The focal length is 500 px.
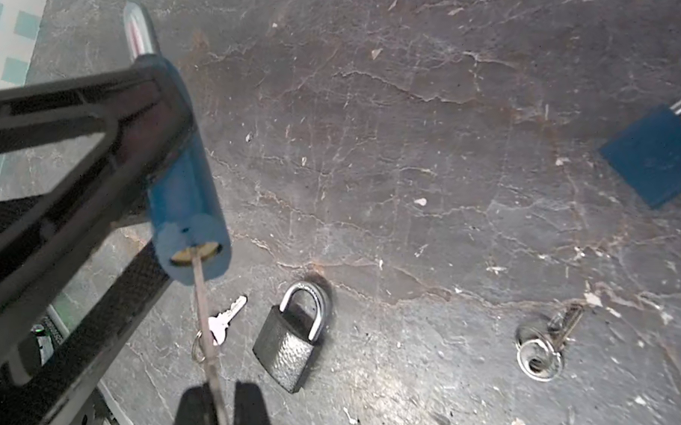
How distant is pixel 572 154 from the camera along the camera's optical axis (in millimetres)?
220

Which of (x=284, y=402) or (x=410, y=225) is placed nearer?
(x=410, y=225)

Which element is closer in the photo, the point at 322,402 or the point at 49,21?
the point at 322,402

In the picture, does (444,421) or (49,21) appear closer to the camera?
(444,421)

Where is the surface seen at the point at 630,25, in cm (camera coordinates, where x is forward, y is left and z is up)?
(21.0, -10.5, 6.8)

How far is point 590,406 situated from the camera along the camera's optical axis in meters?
0.22

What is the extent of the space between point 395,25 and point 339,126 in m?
0.06

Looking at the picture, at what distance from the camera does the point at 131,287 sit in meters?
0.12

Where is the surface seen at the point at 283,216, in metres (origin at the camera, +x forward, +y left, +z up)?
(0.294, 0.035, -0.001)

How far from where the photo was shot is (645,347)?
208 millimetres

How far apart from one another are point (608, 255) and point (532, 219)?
26mm

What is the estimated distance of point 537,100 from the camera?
22.6 centimetres

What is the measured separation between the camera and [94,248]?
3.15 inches

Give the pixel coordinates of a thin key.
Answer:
[200,306]

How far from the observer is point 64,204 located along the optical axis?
7.8cm

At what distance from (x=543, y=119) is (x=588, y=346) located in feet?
0.27

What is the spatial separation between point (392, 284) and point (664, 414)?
100 millimetres

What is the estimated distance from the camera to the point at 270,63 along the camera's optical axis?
12.02 inches
